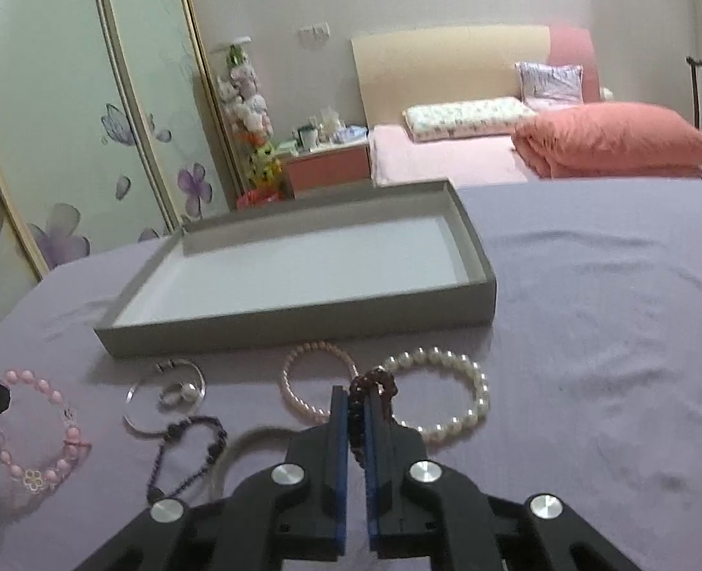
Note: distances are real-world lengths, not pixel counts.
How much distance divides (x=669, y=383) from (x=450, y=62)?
7.011 feet

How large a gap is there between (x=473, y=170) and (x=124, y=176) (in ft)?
4.31

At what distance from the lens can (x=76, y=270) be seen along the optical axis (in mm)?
522

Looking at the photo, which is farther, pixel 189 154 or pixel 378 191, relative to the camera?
pixel 189 154

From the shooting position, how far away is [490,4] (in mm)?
1677

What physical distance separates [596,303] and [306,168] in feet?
6.18

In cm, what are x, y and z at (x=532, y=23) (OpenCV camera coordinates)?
(103.5, -153.1, 170.2)

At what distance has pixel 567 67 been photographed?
67.82 inches

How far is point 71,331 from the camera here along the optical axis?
0.36 meters

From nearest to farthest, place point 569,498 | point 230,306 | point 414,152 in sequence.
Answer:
point 569,498, point 230,306, point 414,152

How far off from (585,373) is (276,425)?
0.18 m

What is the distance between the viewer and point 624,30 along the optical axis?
159.5 cm

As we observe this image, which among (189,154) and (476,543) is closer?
(476,543)

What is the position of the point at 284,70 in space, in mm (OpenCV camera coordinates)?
(-383, -1234, 1972)

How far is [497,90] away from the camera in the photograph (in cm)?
189.0

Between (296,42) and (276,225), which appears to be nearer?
(276,225)

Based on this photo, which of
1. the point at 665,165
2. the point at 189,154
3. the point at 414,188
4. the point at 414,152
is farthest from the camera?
the point at 189,154

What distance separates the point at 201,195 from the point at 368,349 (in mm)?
1860

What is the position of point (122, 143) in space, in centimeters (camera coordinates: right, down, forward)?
(-89.6, -56.8, 127.6)

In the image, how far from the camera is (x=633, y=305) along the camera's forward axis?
0.23 m

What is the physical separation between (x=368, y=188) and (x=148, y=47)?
168.1cm

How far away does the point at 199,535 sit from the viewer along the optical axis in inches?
2.42

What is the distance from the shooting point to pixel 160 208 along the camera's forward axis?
4.999 feet
